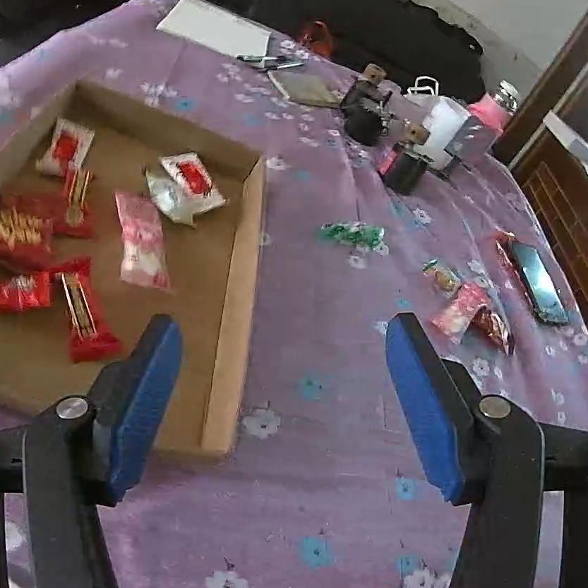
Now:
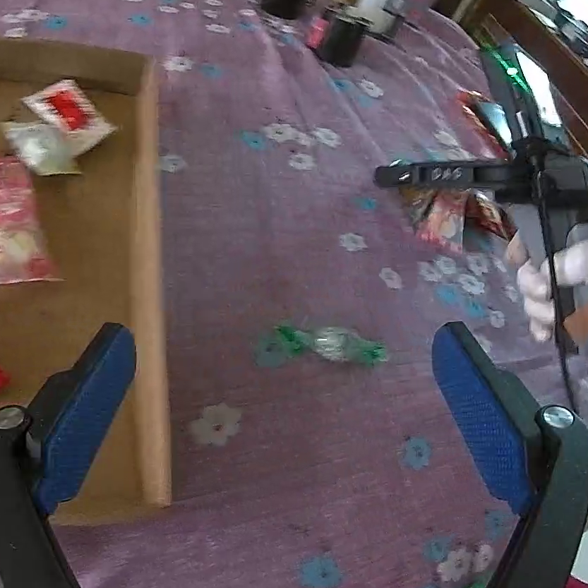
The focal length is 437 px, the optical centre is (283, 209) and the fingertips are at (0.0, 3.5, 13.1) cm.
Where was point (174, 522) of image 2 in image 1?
[217, 481]
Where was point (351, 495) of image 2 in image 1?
[349, 502]
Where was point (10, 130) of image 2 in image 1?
[149, 178]
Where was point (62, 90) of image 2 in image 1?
[189, 161]
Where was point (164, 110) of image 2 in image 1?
[264, 197]
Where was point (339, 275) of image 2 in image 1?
[369, 349]
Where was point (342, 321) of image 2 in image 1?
[366, 381]
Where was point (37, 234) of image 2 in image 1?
[162, 259]
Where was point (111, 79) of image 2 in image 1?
[226, 162]
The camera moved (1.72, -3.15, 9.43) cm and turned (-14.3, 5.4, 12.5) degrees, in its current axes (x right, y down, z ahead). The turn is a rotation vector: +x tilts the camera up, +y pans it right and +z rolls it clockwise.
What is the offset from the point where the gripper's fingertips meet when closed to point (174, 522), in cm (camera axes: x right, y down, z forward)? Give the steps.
In image 1: (217, 481)
Lens distortion: too large to triangulate
Estimated depth ~ 15.6 cm
Right of the camera ~ -4.9 cm
Down from the camera ~ 14.1 cm
Offset = (right, down, depth) - fingertips = (-4.9, 14.1, 15.6) - (0.0, 3.5, 13.1) = (-4.9, 10.6, 2.5) cm
Would the fingertips close on that exact spot? no
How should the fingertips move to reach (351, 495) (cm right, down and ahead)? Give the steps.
In image 1: (349, 502)
Lens distortion: large, but it has little effect on this depth
Corrected for the turn = (349, 502) rotated by (14.3, -5.4, -12.5) degrees = (345, 348)
Disparity in y = 348 - 495 = -147 px
Pixels from centre = 348 - 209 = 139 px
Depth = (focal length * move down - pixels from centre * move ahead) / disparity = (437 * (-3.15) - 139 * 9.43) / (-147) = (-1376.55 - 1310.77) / (-147) = -2687.32 / (-147) = 18.3 cm
Right of the camera ~ 3.4 cm
Down from the camera ~ 14.3 cm
Offset = (right, down, depth) - fingertips = (3.4, 14.3, 18.3) - (0.0, 3.5, 13.1) = (3.4, 10.8, 5.2) cm
Would the fingertips close on that exact spot? no
